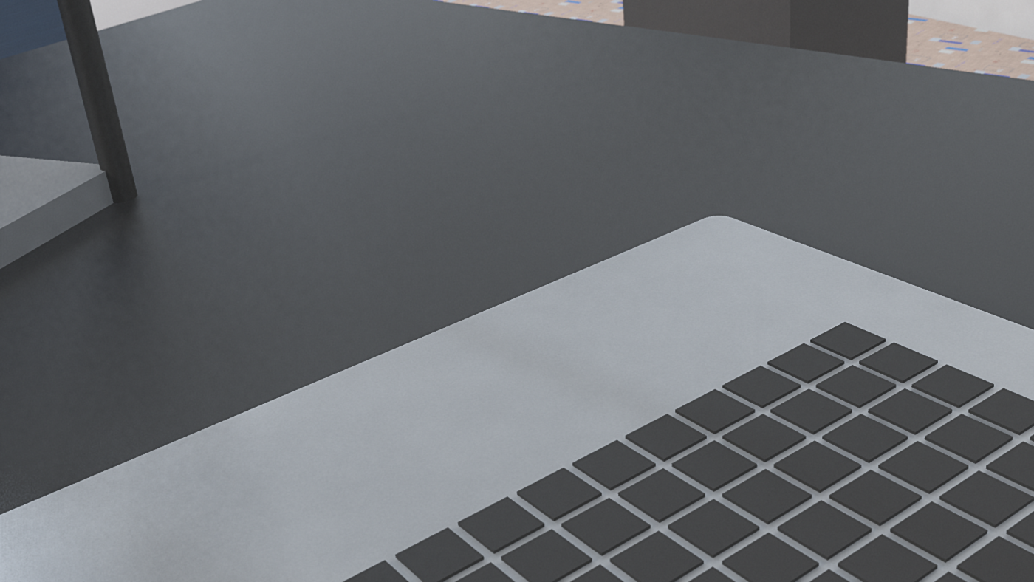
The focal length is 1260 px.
Let me know the depth of point (121, 155). Round it. Say it as you would aloud.
Answer:
fifty-eight centimetres
How far away does point (842, 569) sit from the point where this was shot? Round it. Say it as you would aloud.
Answer:
thirty centimetres
Please tell me the depth of point (92, 265) as seen from the camera. Round it. Say it as you would aloud.
Answer:
fifty-three centimetres
